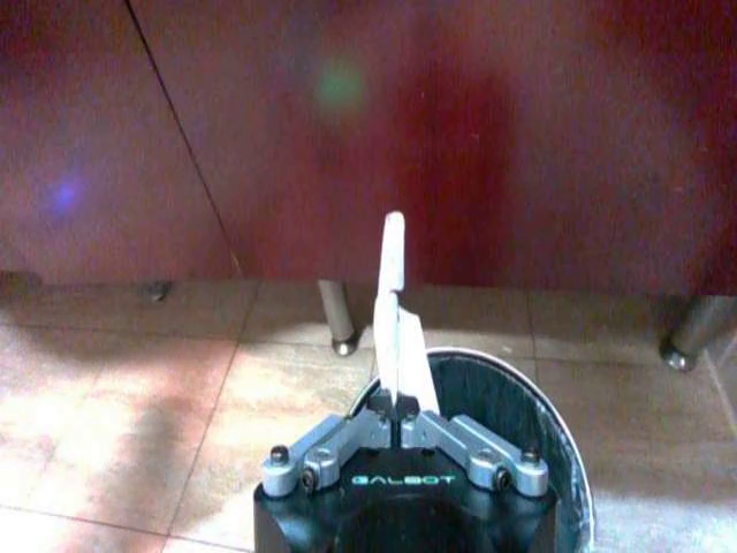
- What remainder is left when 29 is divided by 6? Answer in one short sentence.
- The remainder is 5.
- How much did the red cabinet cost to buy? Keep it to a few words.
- Can't tell from a photo.
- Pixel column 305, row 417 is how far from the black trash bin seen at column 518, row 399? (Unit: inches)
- 16.8 inches
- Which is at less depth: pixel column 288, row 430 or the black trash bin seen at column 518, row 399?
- The black trash bin seen at column 518, row 399
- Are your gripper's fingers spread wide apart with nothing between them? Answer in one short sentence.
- No, they are closed together around something white.
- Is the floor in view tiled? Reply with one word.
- Yes
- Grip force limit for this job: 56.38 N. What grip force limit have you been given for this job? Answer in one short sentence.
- The grip force limit is 56.38 N.
